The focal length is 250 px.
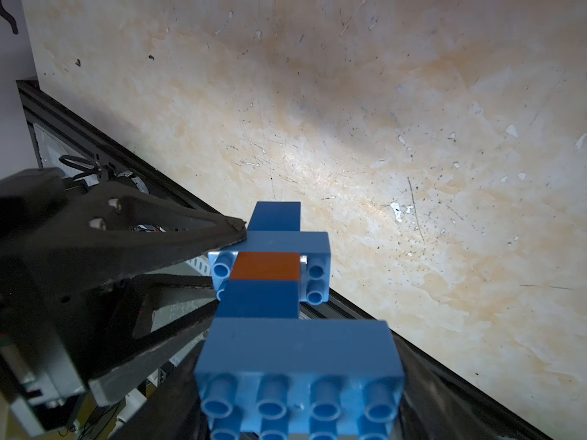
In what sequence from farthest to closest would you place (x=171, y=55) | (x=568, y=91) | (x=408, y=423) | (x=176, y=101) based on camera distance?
(x=176, y=101)
(x=171, y=55)
(x=568, y=91)
(x=408, y=423)

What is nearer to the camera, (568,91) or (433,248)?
(568,91)

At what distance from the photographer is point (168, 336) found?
128 millimetres

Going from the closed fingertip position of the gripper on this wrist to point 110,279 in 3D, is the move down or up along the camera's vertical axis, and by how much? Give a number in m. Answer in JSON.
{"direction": "up", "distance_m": 0.025}

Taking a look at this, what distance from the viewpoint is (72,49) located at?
1.164ft

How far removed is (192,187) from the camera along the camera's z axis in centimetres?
36.4

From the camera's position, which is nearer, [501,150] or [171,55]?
[501,150]

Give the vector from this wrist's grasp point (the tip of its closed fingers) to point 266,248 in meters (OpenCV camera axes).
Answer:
(-0.016, -0.034, 0.035)

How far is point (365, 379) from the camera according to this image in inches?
2.98

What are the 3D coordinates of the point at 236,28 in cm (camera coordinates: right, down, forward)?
(-5.7, -18.0, 24.2)

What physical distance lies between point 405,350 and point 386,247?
19.5cm

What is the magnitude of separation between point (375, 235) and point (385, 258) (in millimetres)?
29

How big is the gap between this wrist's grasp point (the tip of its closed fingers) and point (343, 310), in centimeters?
25.3

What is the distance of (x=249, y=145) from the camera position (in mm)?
292

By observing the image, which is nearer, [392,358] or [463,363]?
[392,358]

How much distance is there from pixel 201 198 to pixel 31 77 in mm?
425

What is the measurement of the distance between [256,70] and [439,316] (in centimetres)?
31.7

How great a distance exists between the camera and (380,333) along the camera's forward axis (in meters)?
0.09

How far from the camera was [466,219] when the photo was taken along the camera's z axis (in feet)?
0.73

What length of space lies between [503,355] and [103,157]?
1.993 feet

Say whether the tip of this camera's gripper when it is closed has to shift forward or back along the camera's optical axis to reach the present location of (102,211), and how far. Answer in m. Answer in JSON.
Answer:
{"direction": "forward", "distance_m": 0.018}

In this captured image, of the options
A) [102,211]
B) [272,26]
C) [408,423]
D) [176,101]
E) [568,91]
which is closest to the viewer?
[408,423]

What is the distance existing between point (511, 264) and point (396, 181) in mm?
124

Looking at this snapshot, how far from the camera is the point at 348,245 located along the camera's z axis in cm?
28.9

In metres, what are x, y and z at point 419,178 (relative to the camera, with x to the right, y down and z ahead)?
(0.117, -0.037, 0.227)

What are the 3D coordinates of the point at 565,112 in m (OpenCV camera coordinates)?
(0.192, -0.071, 0.168)

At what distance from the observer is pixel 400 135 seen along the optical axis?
8.62 inches
